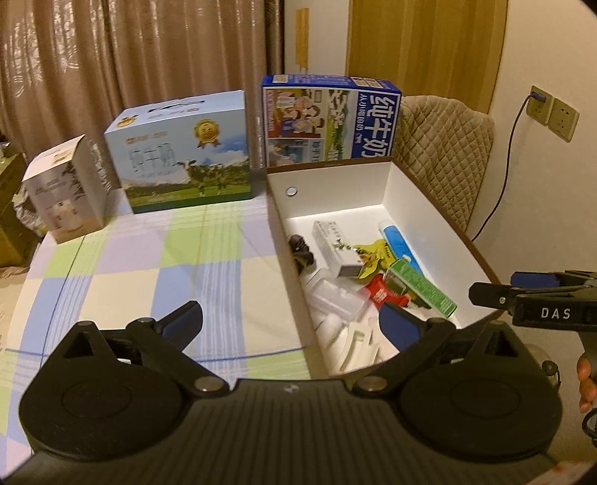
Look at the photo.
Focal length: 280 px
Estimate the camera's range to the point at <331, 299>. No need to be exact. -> 0.40 meters.
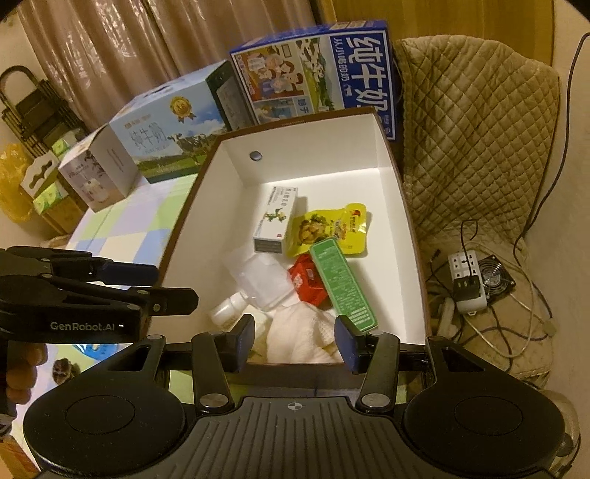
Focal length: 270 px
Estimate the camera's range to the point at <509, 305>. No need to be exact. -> 0.53 meters.
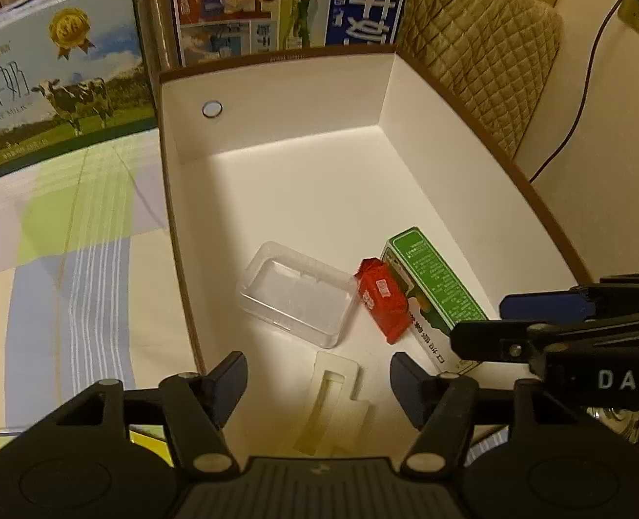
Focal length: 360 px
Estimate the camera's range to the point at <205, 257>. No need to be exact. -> 0.31 meters.
